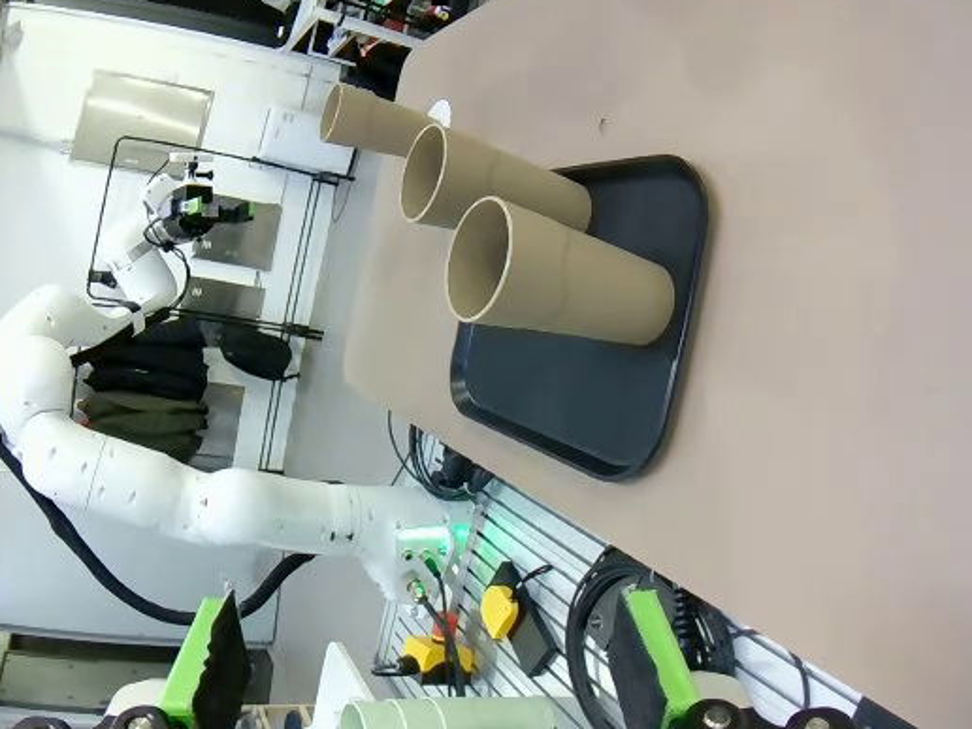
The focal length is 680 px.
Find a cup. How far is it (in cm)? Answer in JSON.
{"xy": [358, 119], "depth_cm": 84.5}
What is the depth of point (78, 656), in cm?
439.5
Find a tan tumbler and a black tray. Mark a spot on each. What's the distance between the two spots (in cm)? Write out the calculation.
Tan tumbler: at (522, 270), depth ~ 41.3 cm
Black tray: at (584, 402), depth ~ 57.4 cm
Offset in the image plane ~ 11.3 cm
Depth offset = 57.4 - 41.3 = 16.1 cm
Total distance = sqrt(offset in the image plane**2 + depth offset**2) = sqrt(11.3**2 + 16.1**2) = 19.7 cm
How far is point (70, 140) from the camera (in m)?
3.630
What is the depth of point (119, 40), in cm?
360.1
